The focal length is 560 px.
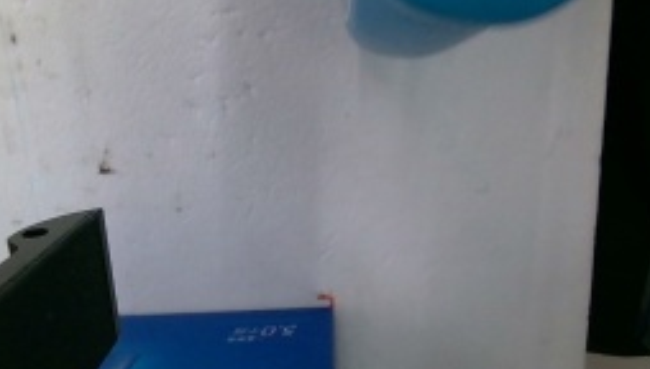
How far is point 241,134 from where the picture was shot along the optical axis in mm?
283

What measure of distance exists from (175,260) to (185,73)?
0.320 ft

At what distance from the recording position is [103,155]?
285 mm

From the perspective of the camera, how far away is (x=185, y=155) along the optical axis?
285 mm

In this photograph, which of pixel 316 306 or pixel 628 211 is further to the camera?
pixel 628 211

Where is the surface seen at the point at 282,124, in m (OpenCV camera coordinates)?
(-0.021, -0.030, 0.282)

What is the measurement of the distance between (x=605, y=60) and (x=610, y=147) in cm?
6.7

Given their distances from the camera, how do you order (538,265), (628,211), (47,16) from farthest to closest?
(628,211) → (538,265) → (47,16)

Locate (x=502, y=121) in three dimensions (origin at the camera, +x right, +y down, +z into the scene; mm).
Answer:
(90, -31, 283)

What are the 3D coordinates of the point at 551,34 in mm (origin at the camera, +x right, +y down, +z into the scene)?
(111, -73, 276)

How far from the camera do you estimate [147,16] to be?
0.273m

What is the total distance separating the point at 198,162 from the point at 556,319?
211mm

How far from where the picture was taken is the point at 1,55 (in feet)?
0.908

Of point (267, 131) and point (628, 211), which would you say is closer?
point (267, 131)

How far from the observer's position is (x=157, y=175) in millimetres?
287

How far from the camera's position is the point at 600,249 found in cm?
34.2

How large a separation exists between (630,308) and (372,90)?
0.755ft

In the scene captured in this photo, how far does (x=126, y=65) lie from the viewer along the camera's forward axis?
0.911ft

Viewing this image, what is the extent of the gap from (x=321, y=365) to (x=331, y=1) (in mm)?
170

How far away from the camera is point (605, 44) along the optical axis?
10.89 inches

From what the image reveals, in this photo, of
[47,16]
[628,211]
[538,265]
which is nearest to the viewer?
[47,16]

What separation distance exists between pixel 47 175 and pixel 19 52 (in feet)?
0.202
